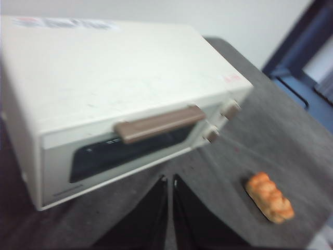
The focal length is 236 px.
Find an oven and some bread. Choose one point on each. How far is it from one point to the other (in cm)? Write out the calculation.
Oven: at (120, 99), depth ≈ 28.4 cm
Bread: at (270, 198), depth ≈ 48.4 cm
Offset in the image plane ≈ 31.9 cm
Depth offset = 48.4 - 28.4 = 20.0 cm
Straight-line distance = sqrt(offset in the image plane^2 + depth offset^2) = sqrt(31.9^2 + 20.0^2) = 37.7 cm
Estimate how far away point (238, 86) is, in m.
0.411
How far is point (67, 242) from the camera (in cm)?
34.4
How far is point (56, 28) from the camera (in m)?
0.336
